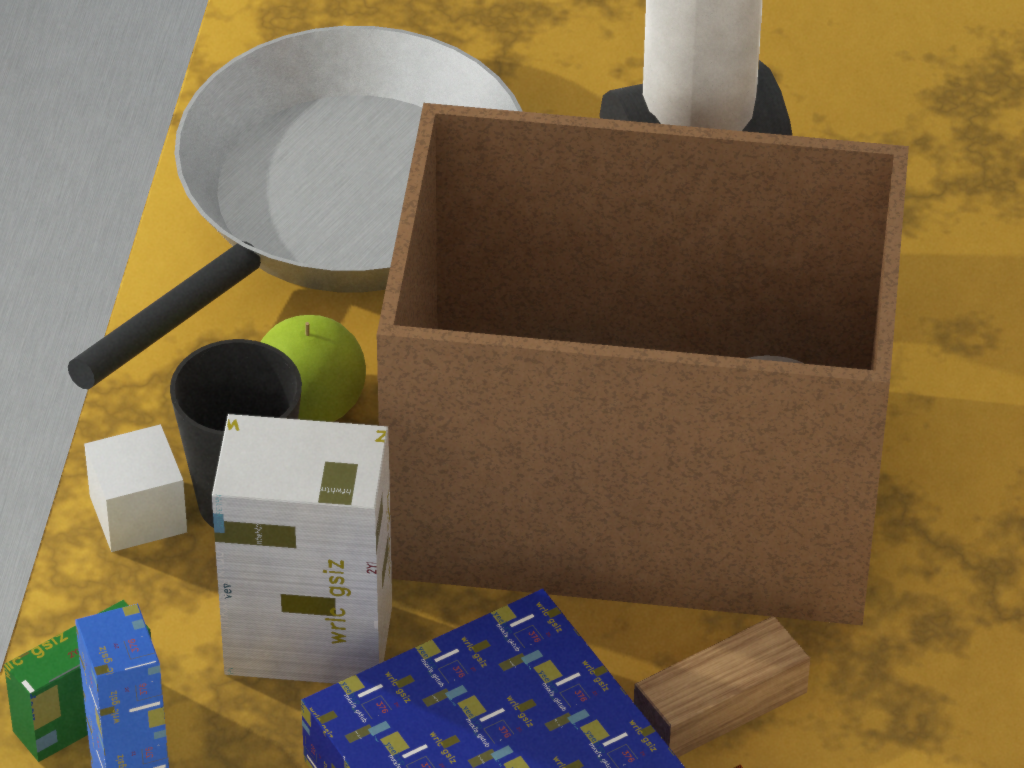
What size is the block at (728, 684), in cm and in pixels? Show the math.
Actual size ≈ 10.5 cm
Edges: (650, 723), (801, 648)
Size in pixels = √((801 − 650)² + (723 − 648)²) = 169 px
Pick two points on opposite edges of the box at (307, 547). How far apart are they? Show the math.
Actual size ≈ 10.9 cm
Edges: (216, 550), (390, 546)
Size in pixels = √((390 − 216)² + (550 − 546)²) = 174 px
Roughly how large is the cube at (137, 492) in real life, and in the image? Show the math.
Actual size ≈ 6.9 cm
Edges: (122, 434), (150, 541)
Size in pixels = √((150 − 122)² + (541 − 434)²) = 111 px
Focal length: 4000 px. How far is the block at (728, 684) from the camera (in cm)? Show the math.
Distance = focal length × actual size / size in pixels = 4000 × 10.5 / 169 = 248.5 cm
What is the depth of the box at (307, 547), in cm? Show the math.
Distance = focal length × actual size / size in pixels = 4000 × 10.9 / 174 = 250.6 cm
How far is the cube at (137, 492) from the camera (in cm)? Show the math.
Distance = focal length × actual size / size in pixels = 4000 × 6.9 / 111 = 248.6 cm
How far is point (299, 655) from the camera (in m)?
2.423
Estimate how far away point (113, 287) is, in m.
3.828
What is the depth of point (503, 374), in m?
2.349
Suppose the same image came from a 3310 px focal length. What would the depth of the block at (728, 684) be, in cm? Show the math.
Distance = focal length × actual size / size in pixels = 3310 × 10.5 / 169 = 205.7 cm
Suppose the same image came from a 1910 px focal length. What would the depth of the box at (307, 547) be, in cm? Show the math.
Distance = focal length × actual size / size in pixels = 1910 × 10.9 / 174 = 119.6 cm
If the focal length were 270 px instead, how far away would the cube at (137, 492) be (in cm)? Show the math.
Distance = focal length × actual size / size in pixels = 270 × 6.9 / 111 = 16.8 cm
